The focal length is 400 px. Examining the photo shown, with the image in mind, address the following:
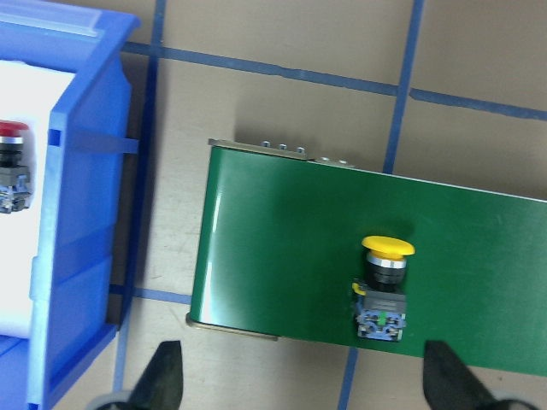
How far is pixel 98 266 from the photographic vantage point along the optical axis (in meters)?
0.365

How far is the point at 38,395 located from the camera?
272mm

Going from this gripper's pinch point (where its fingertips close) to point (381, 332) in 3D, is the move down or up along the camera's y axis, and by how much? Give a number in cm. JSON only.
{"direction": "down", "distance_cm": 4.2}

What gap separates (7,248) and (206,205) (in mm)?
201

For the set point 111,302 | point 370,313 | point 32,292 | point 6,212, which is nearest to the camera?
point 32,292

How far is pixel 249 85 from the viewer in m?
0.381

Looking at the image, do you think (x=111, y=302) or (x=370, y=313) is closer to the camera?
(x=370, y=313)

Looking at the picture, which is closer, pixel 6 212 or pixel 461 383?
pixel 461 383

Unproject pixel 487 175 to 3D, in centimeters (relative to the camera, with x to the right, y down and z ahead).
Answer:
(21.0, -3.1, 39.2)

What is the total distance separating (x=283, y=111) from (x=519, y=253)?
9.51 inches

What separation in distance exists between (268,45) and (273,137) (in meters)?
0.087

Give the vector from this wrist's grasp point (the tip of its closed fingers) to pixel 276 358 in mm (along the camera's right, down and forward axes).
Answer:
(-12, 102, 255)

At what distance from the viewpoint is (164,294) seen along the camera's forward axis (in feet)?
1.332

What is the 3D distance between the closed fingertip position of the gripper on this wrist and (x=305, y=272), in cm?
17.2

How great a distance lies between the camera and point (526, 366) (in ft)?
1.115

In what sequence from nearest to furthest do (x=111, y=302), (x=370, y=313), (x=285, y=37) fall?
(x=370, y=313) → (x=285, y=37) → (x=111, y=302)

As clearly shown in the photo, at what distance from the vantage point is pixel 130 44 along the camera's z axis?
1.233 feet

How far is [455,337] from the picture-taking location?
0.339 metres

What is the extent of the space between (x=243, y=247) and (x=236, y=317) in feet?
0.199

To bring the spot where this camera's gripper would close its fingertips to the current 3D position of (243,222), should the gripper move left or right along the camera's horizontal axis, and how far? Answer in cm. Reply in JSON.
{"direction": "left", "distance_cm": 3.9}

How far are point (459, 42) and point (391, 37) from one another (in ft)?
0.216

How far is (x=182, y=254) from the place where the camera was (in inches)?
15.78

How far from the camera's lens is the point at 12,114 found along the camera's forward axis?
35.3cm

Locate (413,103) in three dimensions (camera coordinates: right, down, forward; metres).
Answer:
(0.133, -0.100, 0.383)

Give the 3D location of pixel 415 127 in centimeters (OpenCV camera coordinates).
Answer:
(13.6, -7.7, 38.6)

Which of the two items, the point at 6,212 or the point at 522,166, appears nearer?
the point at 6,212

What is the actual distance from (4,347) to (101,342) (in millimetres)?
86
